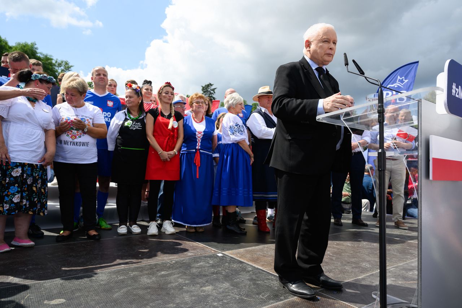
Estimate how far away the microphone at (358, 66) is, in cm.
180.2
